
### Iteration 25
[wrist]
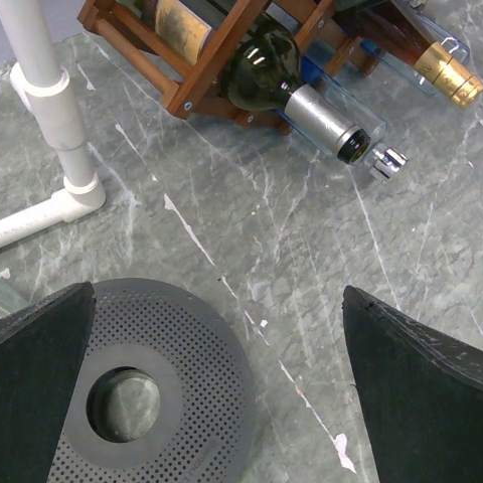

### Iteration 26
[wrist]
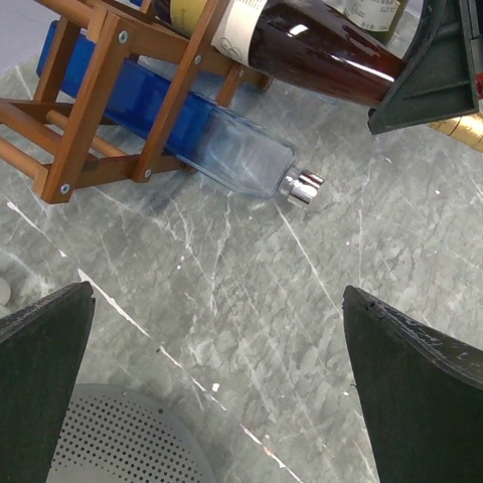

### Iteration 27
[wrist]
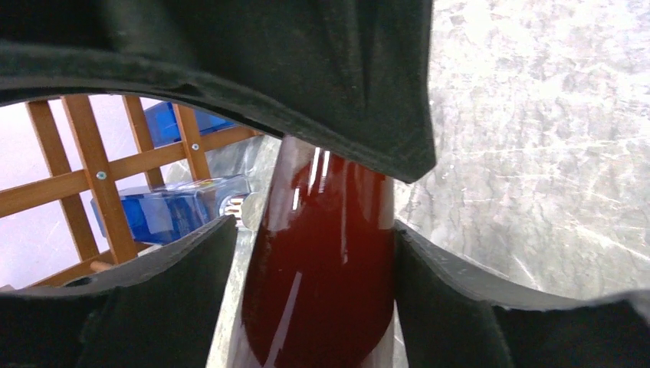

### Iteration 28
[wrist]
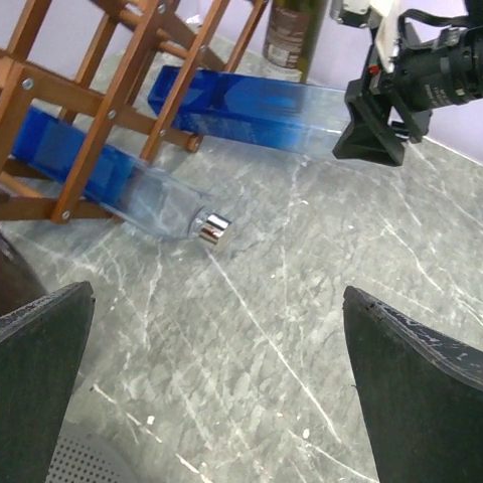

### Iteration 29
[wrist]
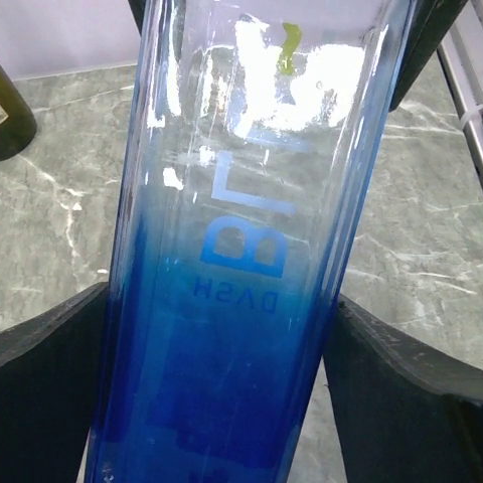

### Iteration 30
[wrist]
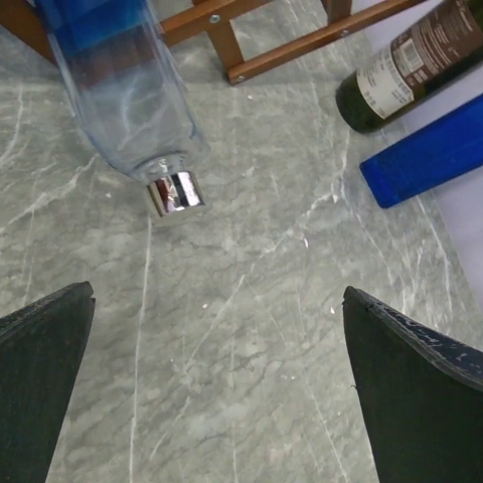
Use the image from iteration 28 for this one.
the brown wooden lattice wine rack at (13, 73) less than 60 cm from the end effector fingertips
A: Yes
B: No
A: Yes
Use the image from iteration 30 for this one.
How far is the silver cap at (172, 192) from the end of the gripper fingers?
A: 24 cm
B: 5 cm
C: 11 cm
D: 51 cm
C: 11 cm
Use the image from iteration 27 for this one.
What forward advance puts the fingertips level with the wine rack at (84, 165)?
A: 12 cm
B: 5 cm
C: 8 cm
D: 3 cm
A: 12 cm
